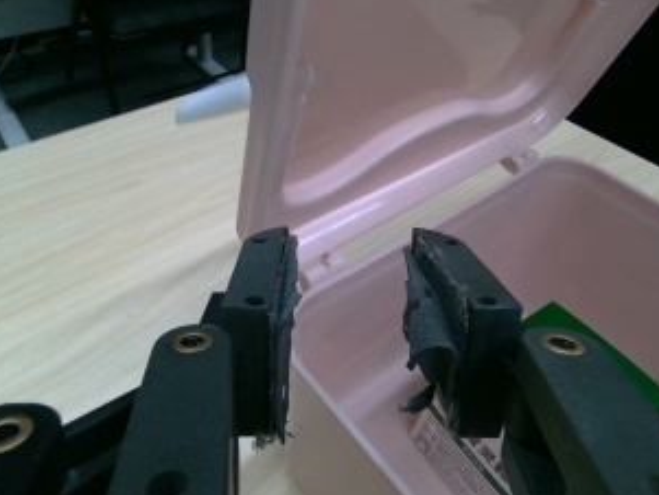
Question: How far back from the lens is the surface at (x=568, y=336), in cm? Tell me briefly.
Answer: The surface at (x=568, y=336) sits 7.2 centimeters from the camera.

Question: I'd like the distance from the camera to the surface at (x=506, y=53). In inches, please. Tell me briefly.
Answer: The surface at (x=506, y=53) lies at roughly 9.2 inches from the camera.

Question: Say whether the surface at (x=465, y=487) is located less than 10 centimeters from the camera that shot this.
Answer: No.

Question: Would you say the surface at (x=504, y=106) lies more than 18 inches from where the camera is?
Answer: No.

